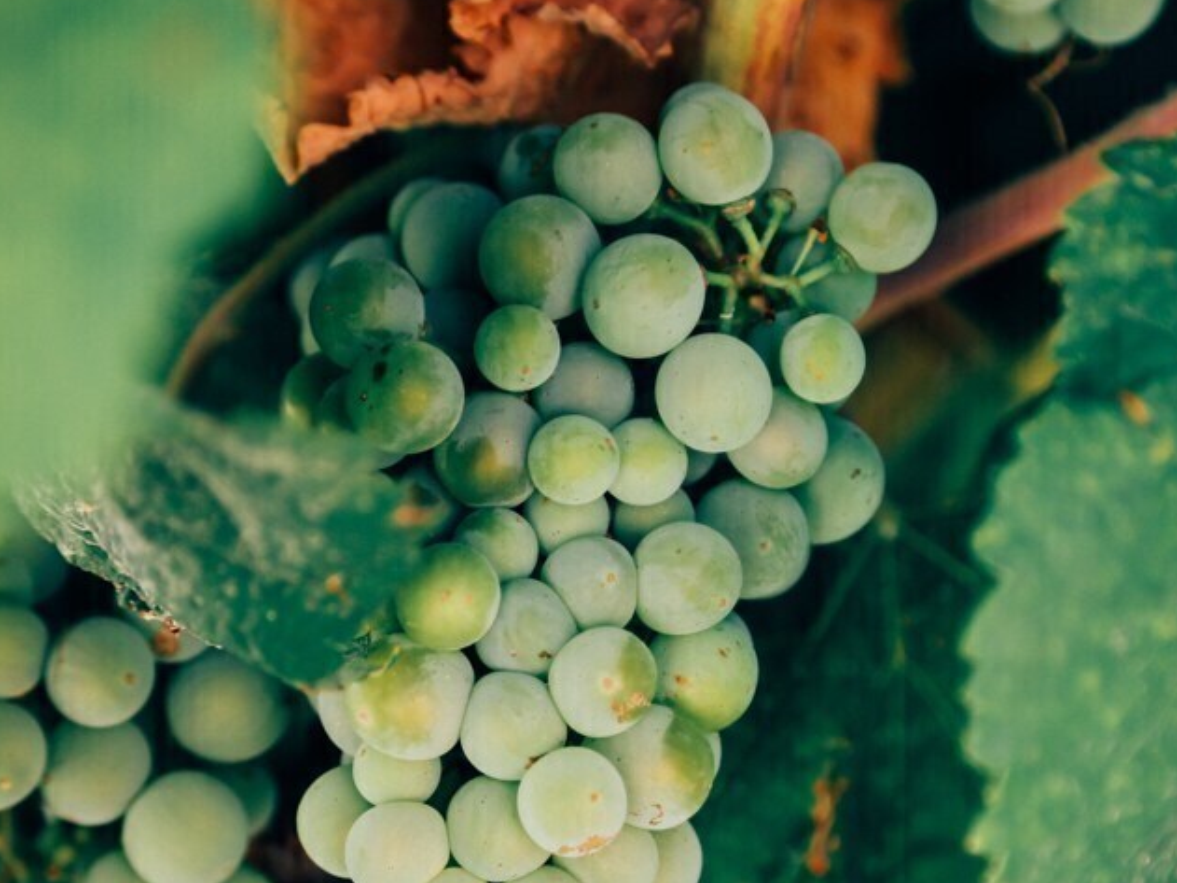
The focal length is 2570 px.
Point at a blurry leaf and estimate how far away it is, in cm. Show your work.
Position in the image: (245, 532)
Edge pixels: (21, 497), (407, 564)
Size in the image = √((407 − 21)² + (564 − 497)²) = 392 px
Real size ≈ 4.2 cm
Depth = focal length × real size / size in the image = 2570 × 4.2 / 392 = 27.5 cm
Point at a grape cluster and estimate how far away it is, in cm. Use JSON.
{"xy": [584, 508], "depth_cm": 30.3}
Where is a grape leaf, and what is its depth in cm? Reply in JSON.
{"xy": [857, 848], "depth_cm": 38.2}
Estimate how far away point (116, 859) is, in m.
0.344
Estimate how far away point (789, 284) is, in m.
0.312
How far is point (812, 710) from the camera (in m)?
0.376
